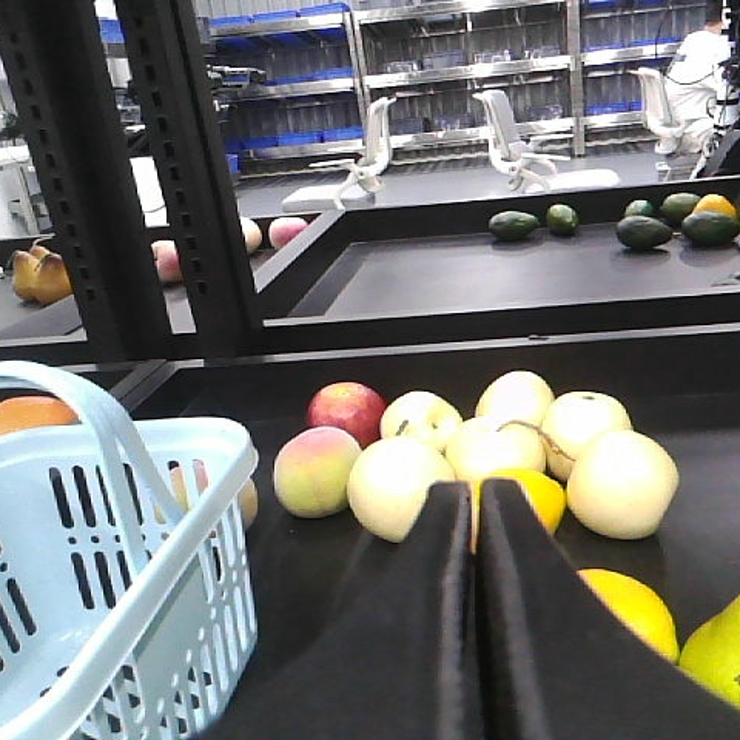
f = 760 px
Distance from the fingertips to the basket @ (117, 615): 26 centimeters.
